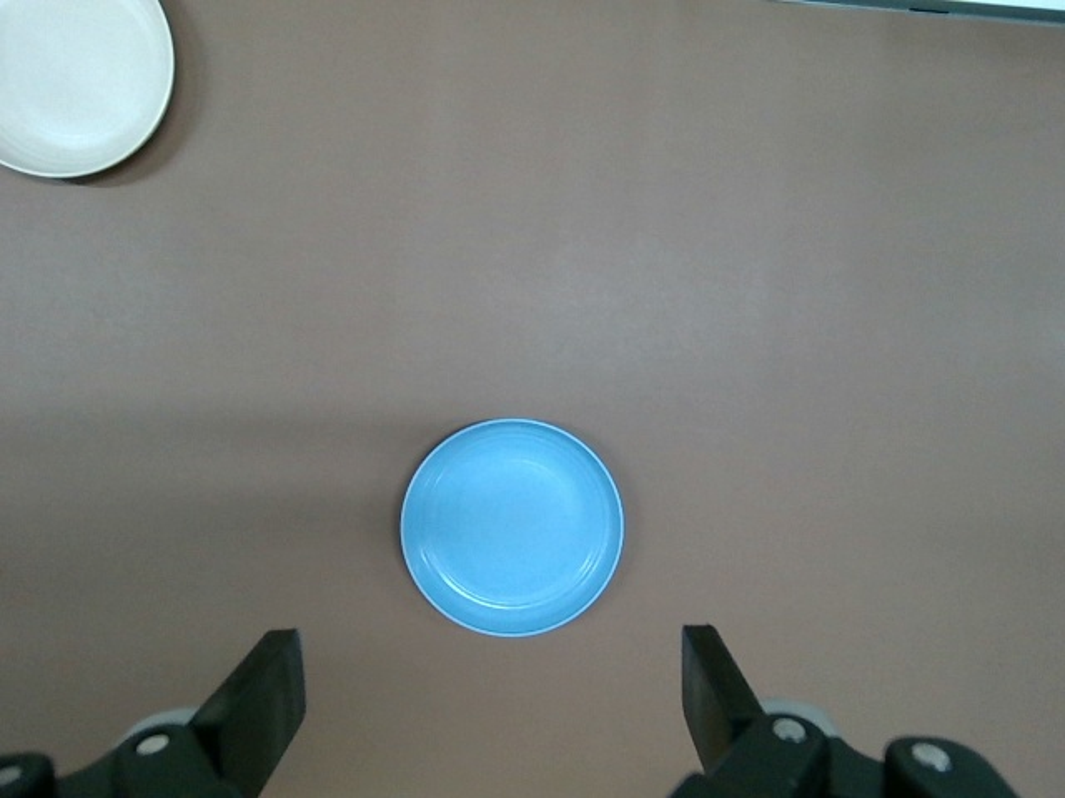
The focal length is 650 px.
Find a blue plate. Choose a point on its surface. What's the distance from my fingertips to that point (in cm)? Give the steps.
Where the fingertips would meet: at (493, 636), depth ≈ 16.4 cm
Blue plate: at (511, 524), depth ≈ 58.6 cm
Ahead = object depth − fingertip depth = 58.6 − 16.4 = 42.2 cm
Right of the fingertips ≈ -1.2 cm
Down from the fingertips ≈ 5.2 cm
Distance = √(ahead² + right² + down²) = √(42.2² + (-1.2)² + 5.2²) = 42.5 cm
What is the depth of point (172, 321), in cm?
56.6
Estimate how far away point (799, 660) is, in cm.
61.1
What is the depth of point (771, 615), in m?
0.607
